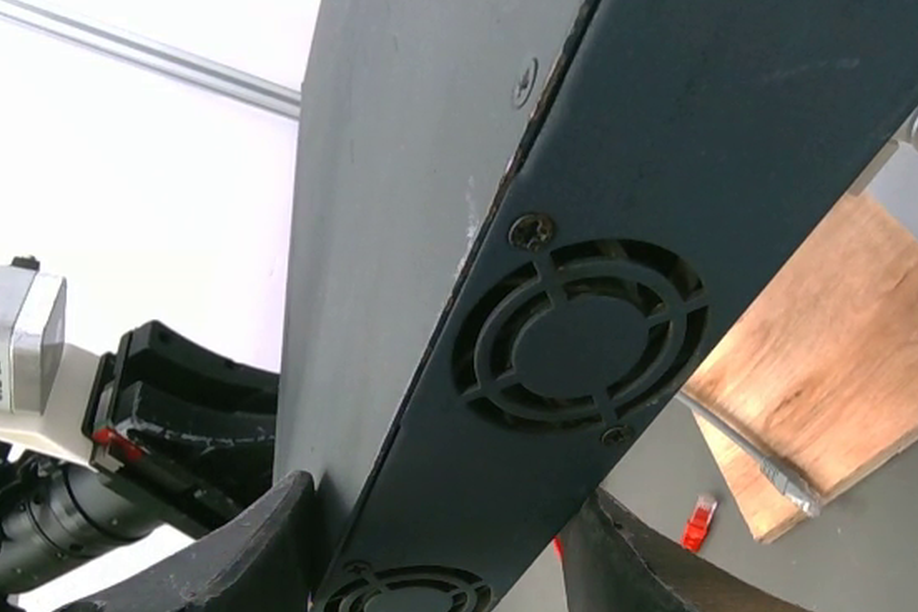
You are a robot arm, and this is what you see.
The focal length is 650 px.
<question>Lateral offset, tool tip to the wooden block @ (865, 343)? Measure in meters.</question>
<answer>Right by 0.225 meters.</answer>
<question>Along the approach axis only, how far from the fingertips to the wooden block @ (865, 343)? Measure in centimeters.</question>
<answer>Approximately 16.7 centimeters.</answer>
